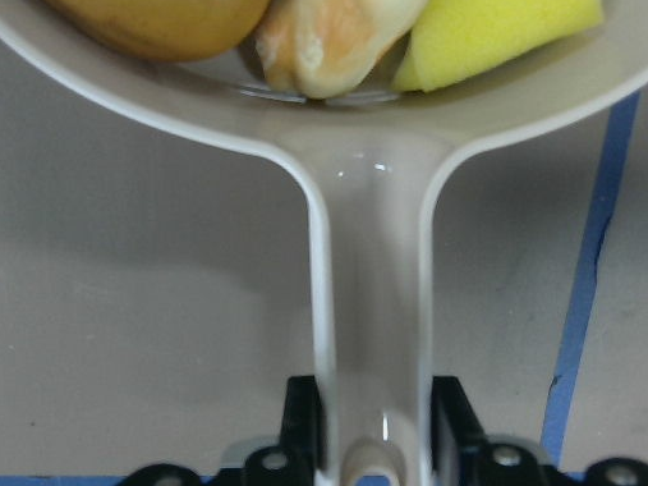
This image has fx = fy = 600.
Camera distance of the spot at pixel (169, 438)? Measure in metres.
0.231 metres
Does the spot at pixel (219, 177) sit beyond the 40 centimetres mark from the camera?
Nope
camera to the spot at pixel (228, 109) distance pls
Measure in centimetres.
17.6 centimetres
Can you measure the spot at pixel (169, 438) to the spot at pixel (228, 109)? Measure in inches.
5.2 inches
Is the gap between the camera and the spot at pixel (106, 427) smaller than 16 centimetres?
Nope
